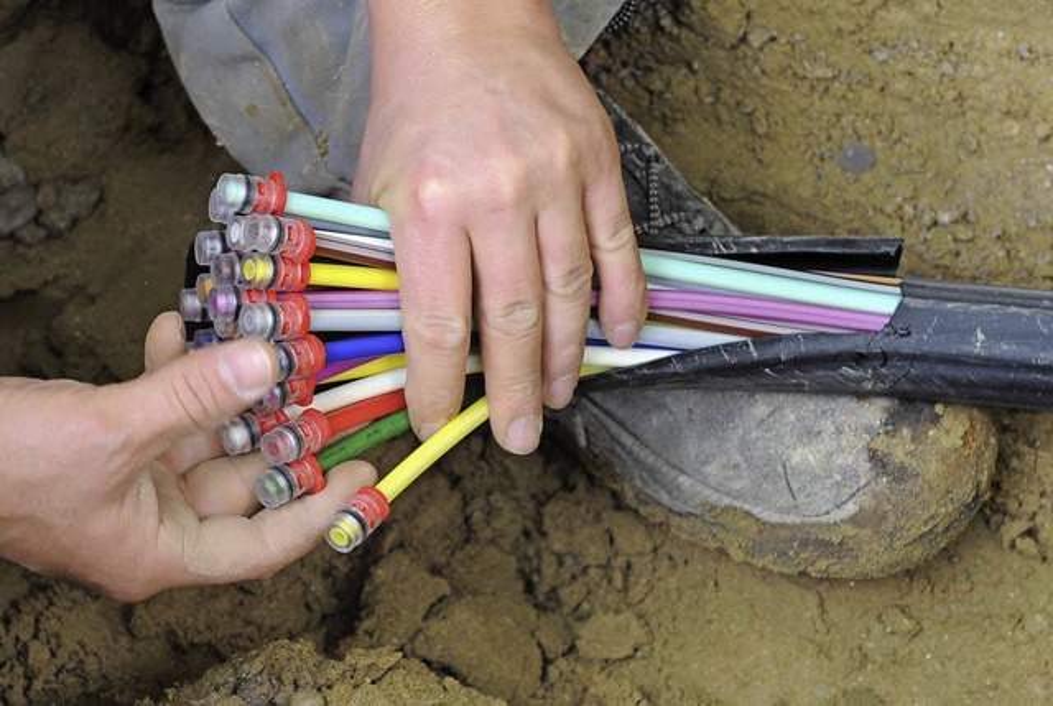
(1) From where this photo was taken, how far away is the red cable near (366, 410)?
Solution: ~63.9 cm
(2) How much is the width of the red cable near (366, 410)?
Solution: ~0.7 cm
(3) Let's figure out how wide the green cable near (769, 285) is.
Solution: ~0.7 cm
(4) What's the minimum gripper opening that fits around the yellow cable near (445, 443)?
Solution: ~0.7 cm
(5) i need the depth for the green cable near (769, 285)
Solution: ~64.1 cm
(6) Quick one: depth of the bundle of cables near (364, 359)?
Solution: ~63.9 cm
